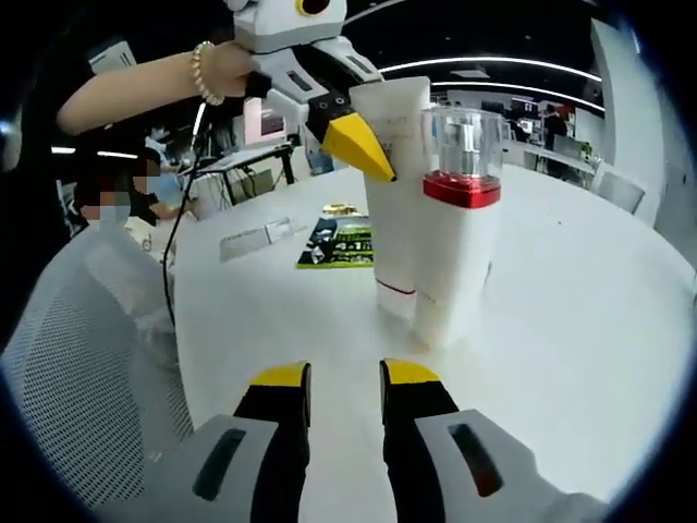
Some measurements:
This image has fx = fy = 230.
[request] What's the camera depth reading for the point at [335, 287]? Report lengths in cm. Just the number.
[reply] 25.3
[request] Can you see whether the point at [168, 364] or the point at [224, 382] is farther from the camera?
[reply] point at [168, 364]
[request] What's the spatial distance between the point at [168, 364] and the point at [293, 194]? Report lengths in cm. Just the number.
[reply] 51.7
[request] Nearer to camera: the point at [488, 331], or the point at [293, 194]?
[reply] point at [488, 331]
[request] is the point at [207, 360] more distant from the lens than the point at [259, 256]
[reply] No.
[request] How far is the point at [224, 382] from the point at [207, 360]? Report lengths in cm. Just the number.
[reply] 3.7
